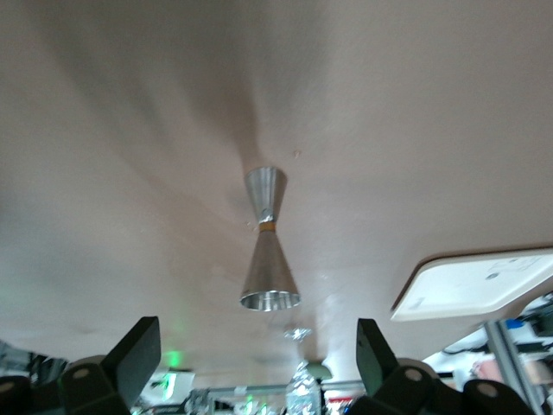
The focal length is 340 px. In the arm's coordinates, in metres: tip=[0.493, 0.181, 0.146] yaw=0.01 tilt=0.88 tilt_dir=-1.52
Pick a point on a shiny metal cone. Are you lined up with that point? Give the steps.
Shiny metal cone: at (265, 181)
Going straight down, the gripper lands at: (251, 122)
Offset right in the image: about 0.006 m
Offset up in the image: about -0.066 m
Image right, in the arm's axes = (cos(yaw), sin(yaw)) = (cos(0.01), sin(0.01)) = (1.000, 0.010)
Image up, in the arm's axes = (-sin(yaw), cos(yaw)) = (-0.010, 1.000)
Move = offset right * image right + offset up * image up = 0.006 * (1.000, 0.010) + (-0.066) * (-0.010, 1.000) = (0.007, -0.066) m
Goal = tip + move = (0.493, 0.181) + (0.007, -0.066) = (0.500, 0.115) m
Length of the move = sqrt(0.007^2 + (-0.066)^2) = 0.066 m
Lined up (within 0.02 m)? 0.066 >= 0.02, so no
